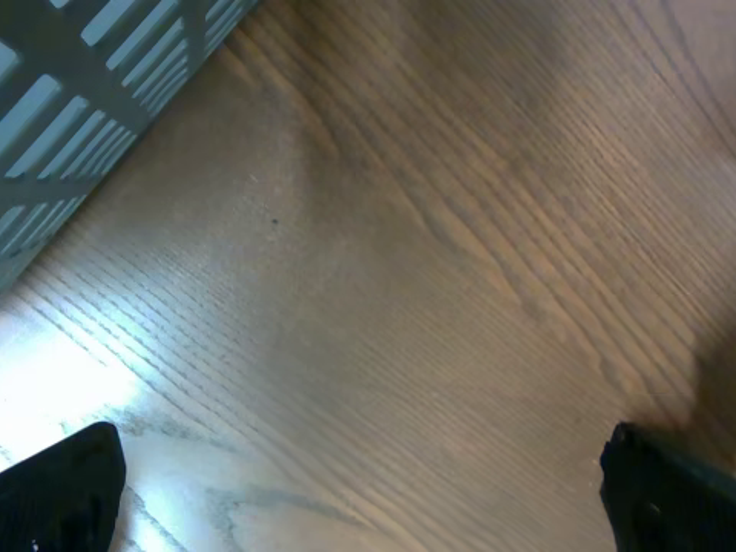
How far do the fingertips need to slide left or right to match up with the grey slatted basket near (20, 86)?
Options: left: 7.5 centimeters | right: 7.5 centimeters
Answer: left: 7.5 centimeters
Going 3 centimeters along the direction the fingers point: short of the grey slatted basket still?
Options: Yes | No
Answer: Yes
What is the vertical displacement of the grey slatted basket from the gripper axis in the gripper frame?
Options: down: 6.2 centimeters | up: 6.2 centimeters
Answer: up: 6.2 centimeters
